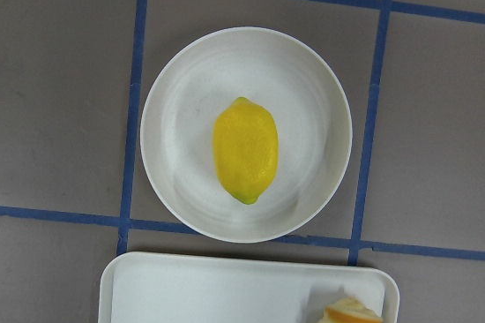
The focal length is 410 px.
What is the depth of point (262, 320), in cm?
42.4
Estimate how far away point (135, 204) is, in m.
0.409
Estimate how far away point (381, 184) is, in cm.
41.6
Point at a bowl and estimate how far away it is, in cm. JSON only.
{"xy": [262, 65], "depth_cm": 39.1}
